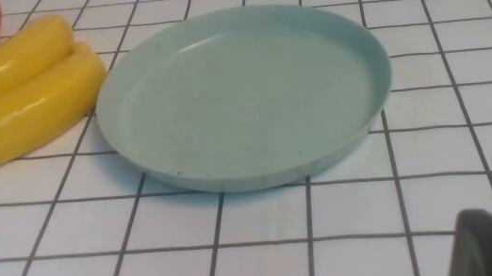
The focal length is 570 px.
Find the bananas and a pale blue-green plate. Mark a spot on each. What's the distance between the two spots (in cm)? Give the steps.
Bananas: pixel (33, 88), depth ≈ 36.8 cm
Pale blue-green plate: pixel (245, 99), depth ≈ 38.4 cm
Gap in the image plane ≈ 13.4 cm
Depth gap = 38.4 - 36.8 = 1.6 cm
Total distance = √(gap in the image plane² + depth gap²) = √(13.4² + 1.6²) = 13.5 cm
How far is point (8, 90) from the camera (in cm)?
36.9
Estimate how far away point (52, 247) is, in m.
0.31
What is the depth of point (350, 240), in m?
0.29
